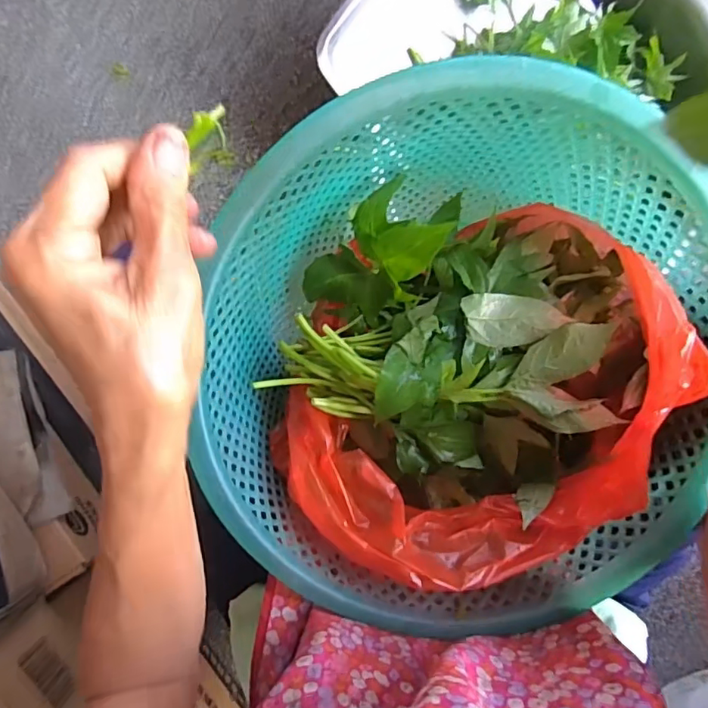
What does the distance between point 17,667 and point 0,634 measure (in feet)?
0.117

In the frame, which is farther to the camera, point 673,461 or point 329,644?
point 673,461

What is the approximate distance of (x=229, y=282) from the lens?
0.341m

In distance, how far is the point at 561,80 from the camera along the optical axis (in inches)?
11.89

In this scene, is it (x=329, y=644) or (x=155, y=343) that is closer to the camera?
(x=155, y=343)

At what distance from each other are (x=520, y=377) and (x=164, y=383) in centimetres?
23.4

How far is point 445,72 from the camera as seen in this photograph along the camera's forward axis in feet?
0.992

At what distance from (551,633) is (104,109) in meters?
0.816

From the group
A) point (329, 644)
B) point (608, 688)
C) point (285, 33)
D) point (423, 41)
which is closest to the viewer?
point (608, 688)

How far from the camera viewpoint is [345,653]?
30.8cm

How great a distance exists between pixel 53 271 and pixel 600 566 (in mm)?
370

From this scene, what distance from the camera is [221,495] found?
1.122 ft

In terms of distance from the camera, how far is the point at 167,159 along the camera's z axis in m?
0.218

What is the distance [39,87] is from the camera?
77.3 cm

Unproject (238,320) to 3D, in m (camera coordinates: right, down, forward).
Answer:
(-0.079, -0.020, 0.376)

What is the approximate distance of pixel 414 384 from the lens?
1.164 ft

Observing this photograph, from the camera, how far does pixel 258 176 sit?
30.9cm

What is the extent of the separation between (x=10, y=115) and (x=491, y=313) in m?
0.750

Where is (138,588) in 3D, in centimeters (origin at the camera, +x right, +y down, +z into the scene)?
(-11.2, 12.3, 27.0)

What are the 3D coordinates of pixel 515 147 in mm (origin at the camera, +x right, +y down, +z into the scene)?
(103, -128, 367)

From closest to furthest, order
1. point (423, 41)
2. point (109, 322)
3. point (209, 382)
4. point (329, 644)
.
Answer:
point (109, 322) < point (329, 644) < point (209, 382) < point (423, 41)

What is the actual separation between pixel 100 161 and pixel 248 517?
227 millimetres

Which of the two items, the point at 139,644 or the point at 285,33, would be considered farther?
the point at 285,33
